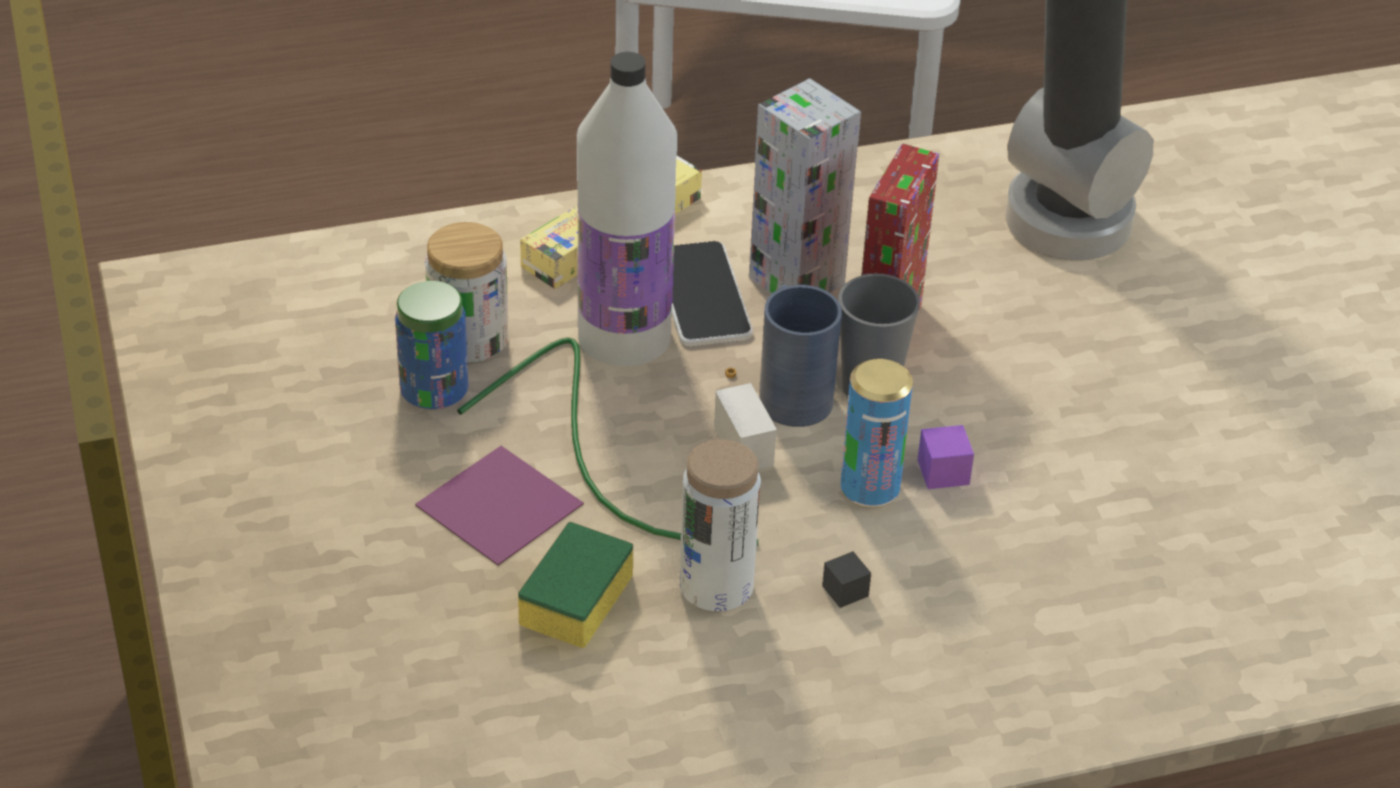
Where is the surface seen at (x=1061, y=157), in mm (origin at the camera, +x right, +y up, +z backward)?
(347, 227, -2374)

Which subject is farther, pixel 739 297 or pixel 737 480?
pixel 739 297

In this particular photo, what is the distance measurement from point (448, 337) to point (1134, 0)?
2.006 metres

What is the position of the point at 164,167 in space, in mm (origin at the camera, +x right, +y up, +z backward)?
(-757, 320, -3490)

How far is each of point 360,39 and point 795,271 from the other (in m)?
1.588

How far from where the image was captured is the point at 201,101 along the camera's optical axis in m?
3.609

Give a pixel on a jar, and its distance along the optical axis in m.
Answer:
[719,525], 1.996 m

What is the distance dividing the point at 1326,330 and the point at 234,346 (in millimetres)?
1036

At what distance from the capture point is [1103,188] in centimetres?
237.7

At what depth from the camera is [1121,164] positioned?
93.58 inches

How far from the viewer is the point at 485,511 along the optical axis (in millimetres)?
2148

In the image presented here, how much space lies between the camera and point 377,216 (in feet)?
11.230

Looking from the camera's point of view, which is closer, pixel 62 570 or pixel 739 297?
pixel 739 297

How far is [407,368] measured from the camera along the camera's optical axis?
7.260 feet

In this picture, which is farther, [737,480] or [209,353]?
[209,353]

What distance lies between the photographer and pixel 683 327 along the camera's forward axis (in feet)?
7.635

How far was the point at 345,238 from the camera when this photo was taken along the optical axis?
2423 millimetres

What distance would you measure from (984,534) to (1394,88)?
0.853 m
